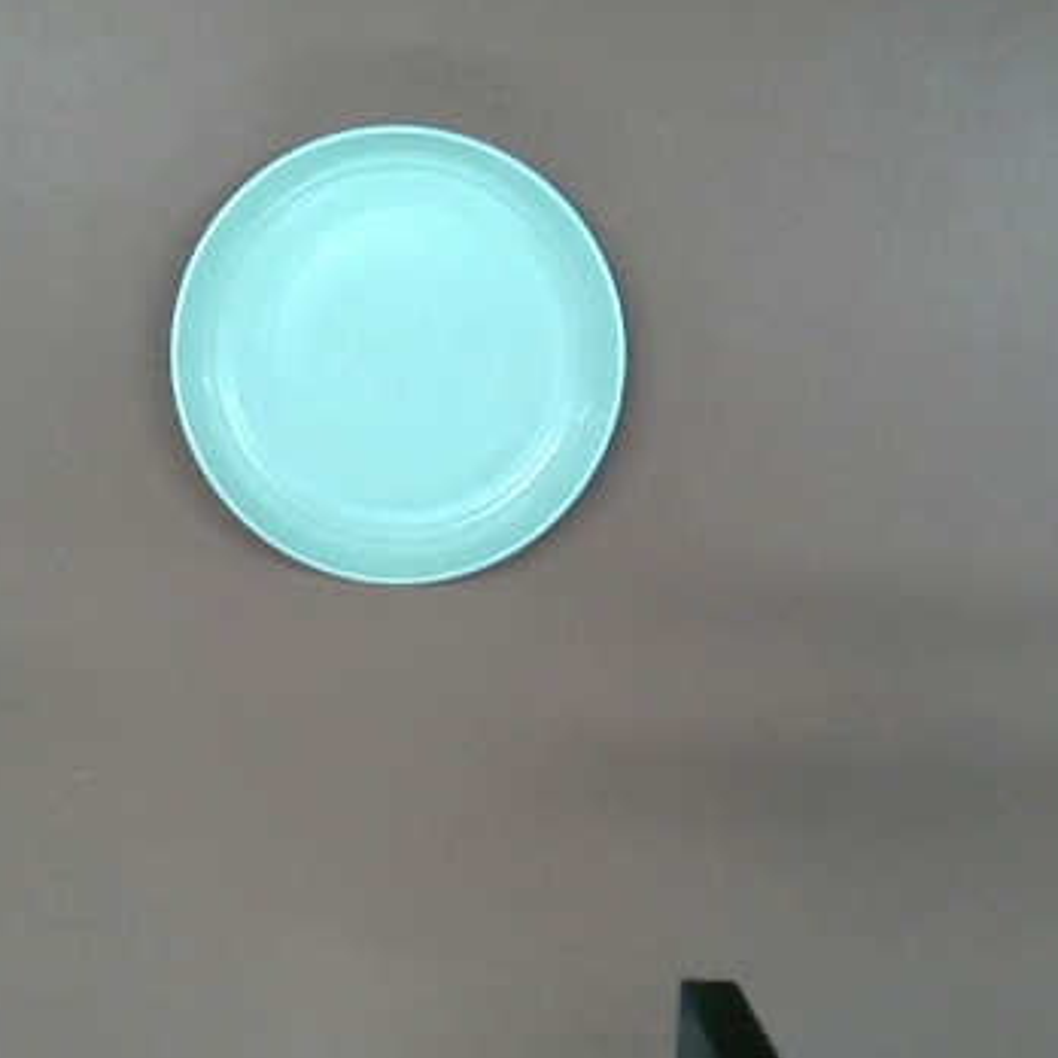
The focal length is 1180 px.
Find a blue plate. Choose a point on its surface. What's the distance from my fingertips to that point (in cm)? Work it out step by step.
Where the fingertips would meet: pixel (343, 1004), depth ~ 16.4 cm
Blue plate: pixel (396, 342), depth ~ 53.4 cm
Forward = object depth - fingertip depth = 53.4 - 16.4 = 37.0 cm
Right of the fingertips ~ 0.0 cm
Down from the fingertips ~ -16.6 cm
Distance = sqrt(forward**2 + right**2 + down**2) = sqrt(37.0**2 + 0.0**2 + (-16.6)**2) = 40.6 cm
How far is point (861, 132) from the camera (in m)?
0.514
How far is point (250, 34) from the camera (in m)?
0.507
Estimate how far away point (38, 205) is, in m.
0.526
